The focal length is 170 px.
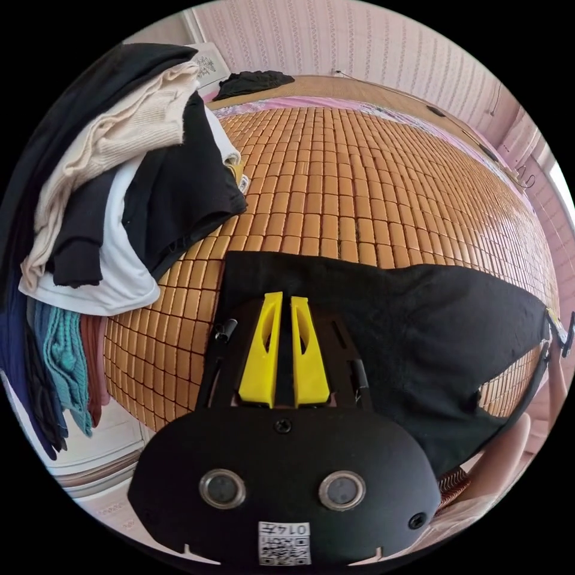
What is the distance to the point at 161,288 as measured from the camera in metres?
0.23

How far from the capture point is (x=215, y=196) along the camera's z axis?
0.522 ft

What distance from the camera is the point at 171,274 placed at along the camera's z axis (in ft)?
0.76

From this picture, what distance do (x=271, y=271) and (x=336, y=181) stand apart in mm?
196

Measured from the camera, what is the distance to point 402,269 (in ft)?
0.65

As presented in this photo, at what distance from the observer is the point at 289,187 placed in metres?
0.25

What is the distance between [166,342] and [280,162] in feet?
1.22

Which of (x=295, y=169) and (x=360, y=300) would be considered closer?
(x=360, y=300)

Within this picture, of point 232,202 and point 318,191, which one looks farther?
point 318,191

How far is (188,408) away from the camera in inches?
7.06

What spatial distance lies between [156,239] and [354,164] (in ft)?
1.16

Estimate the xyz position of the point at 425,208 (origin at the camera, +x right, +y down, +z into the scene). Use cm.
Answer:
(24.8, -15.6, 22.4)

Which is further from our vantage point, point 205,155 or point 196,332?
point 196,332

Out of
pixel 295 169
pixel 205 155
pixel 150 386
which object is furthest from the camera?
pixel 295 169

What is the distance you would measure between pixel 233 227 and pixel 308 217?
114mm

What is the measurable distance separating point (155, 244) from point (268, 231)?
0.505 ft

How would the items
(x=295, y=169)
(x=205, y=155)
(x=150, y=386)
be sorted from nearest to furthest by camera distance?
(x=205, y=155) < (x=150, y=386) < (x=295, y=169)

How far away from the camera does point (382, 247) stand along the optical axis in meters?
0.21

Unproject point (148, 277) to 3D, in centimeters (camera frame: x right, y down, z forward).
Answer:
(-16.9, -1.9, 15.8)

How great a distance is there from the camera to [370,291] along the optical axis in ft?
0.64

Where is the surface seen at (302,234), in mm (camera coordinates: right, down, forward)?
(18, -82, 225)

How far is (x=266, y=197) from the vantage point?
0.813 ft

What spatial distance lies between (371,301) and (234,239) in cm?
20.5
